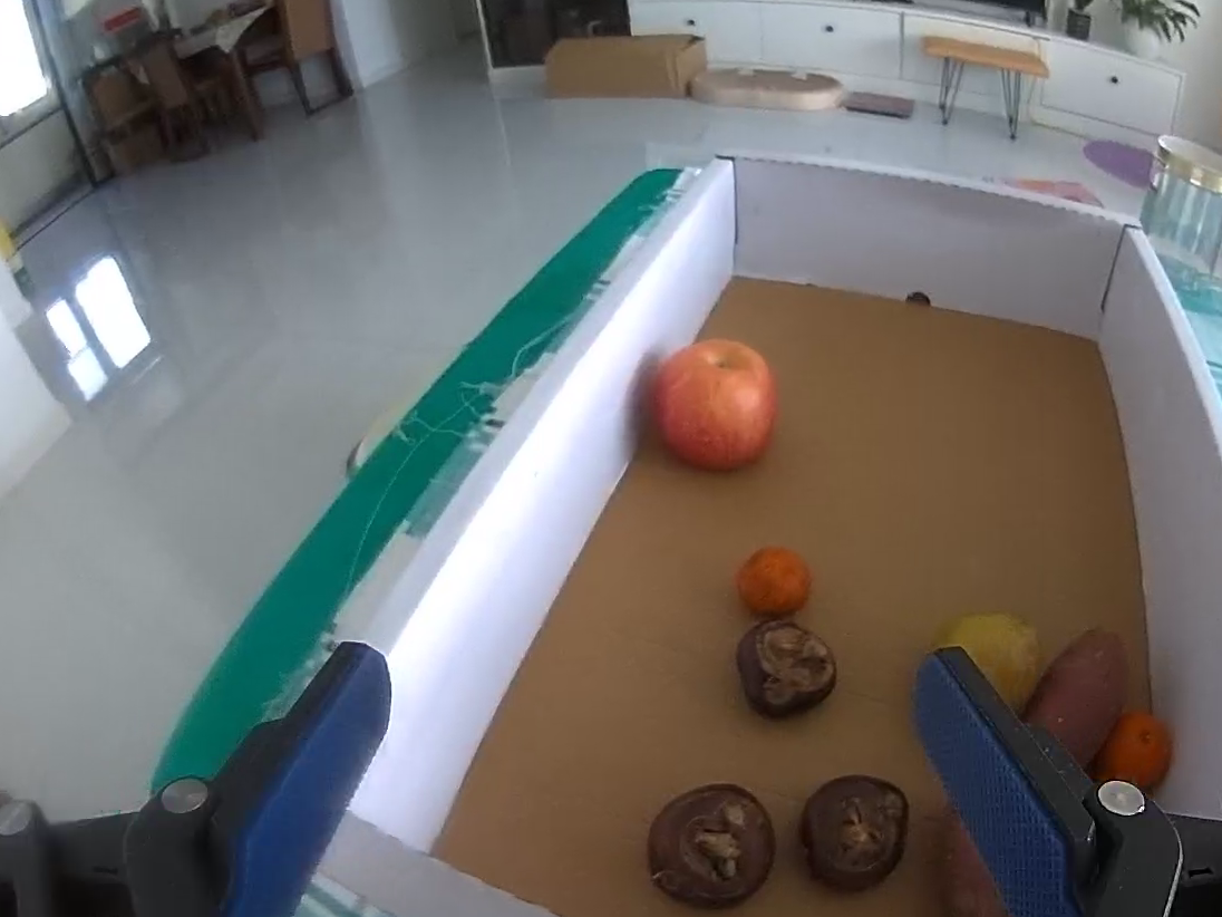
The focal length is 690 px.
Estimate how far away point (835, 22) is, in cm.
228.1
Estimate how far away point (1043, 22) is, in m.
2.004
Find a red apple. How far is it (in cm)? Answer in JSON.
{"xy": [714, 403], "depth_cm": 33.6}
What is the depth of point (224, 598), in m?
1.103
